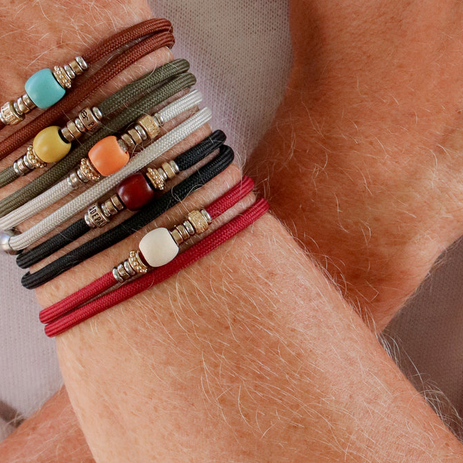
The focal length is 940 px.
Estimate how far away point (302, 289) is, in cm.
27.3
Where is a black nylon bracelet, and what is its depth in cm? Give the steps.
Pixel: (81, 222)
Endpoints: (17, 265), (225, 134)
Size in the image = sqrt((225 - 17)^2 + (265 - 134)^2) = 246 px
Physical size ≈ 7.0 cm
Distance from the camera = focal length * physical size / size in the image = 940 * 7.0 / 246 = 26.7 cm
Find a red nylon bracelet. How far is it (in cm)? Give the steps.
Pixel: (160, 271)
Endpoints: (49, 336), (266, 209)
Size in the image = sqrt((266 - 49)^2 + (336 - 209)^2) = 251 px
Physical size ≈ 7.1 cm
Distance from the camera = focal length * physical size / size in the image = 940 * 7.1 / 251 = 26.6 cm
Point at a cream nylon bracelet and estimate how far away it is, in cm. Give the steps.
Pixel: (110, 180)
Endpoints: (12, 249), (210, 112)
Size in the image = sqrt((210 - 12)^2 + (249 - 112)^2) = 241 px
Physical size ≈ 6.8 cm
Distance from the camera = focal length * physical size / size in the image = 940 * 6.8 / 241 = 26.5 cm
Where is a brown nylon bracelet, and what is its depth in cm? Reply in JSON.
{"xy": [89, 58], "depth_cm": 26.4}
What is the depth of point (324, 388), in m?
0.27
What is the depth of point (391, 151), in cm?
31.2
